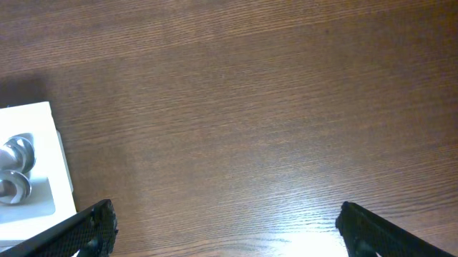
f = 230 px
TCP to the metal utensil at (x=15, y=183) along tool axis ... 12.7 centimeters
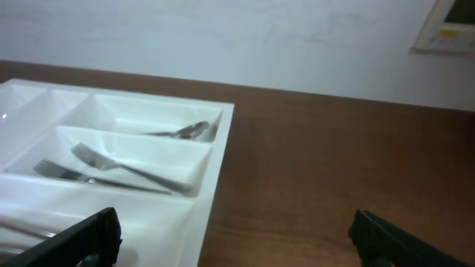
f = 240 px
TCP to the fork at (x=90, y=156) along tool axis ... 26.2 centimeters
